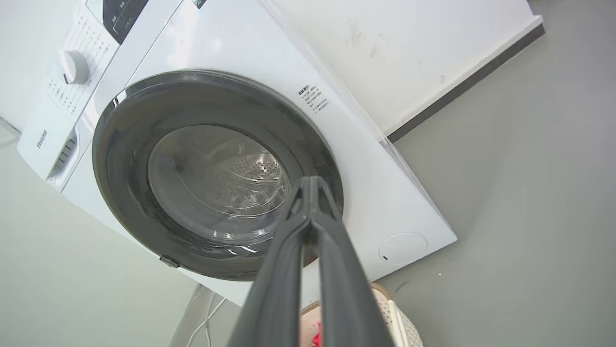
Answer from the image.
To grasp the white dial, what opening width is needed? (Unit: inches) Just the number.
1.5
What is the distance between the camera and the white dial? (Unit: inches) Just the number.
14.9
